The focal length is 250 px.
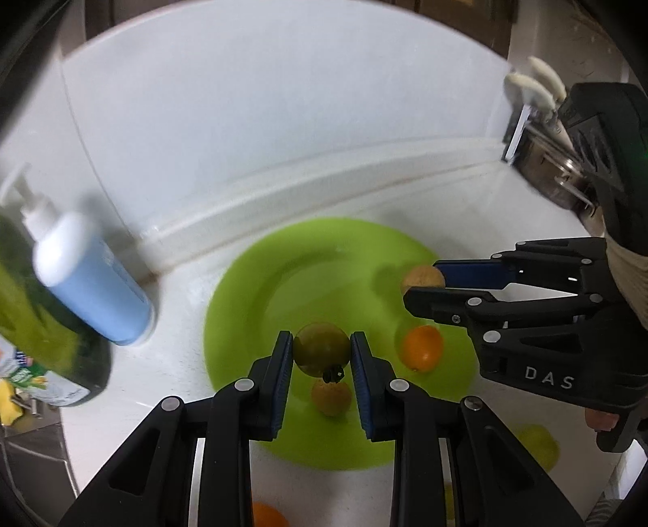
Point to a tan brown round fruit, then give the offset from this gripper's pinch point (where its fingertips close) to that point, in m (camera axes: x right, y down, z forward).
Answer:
(421,277), offset (0.065, -0.033, 0.022)

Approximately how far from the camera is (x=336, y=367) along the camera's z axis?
0.107 m

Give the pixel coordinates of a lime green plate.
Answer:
(259,292)

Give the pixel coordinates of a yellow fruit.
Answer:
(536, 443)

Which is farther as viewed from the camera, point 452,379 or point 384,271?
point 384,271

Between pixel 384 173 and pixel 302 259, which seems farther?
pixel 384 173

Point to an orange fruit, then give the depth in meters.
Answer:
[421, 348], 0.158 meters

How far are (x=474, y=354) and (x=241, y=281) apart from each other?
0.667 ft

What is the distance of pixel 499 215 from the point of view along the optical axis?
0.999ft

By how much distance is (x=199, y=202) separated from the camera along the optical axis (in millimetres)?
219

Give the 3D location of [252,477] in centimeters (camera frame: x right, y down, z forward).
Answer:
(-4.8, 14.2, 12.8)

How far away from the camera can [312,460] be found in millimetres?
124

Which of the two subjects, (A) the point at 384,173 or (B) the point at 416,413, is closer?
(B) the point at 416,413

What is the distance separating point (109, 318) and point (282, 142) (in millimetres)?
224

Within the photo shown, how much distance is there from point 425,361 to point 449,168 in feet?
1.177

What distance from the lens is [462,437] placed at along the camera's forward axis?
0.053 meters

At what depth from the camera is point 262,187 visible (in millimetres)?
242

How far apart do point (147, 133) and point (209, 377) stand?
0.655 ft

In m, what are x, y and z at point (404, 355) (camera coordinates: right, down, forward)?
(0.060, 0.057, 0.165)

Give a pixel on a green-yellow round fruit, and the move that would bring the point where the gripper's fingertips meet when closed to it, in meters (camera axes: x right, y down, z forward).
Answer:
[320,349], offset (0.000, -0.002, -0.024)

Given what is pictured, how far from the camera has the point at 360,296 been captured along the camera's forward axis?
21.3 cm

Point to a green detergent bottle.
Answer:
(45, 323)

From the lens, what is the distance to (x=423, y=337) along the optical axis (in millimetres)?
161
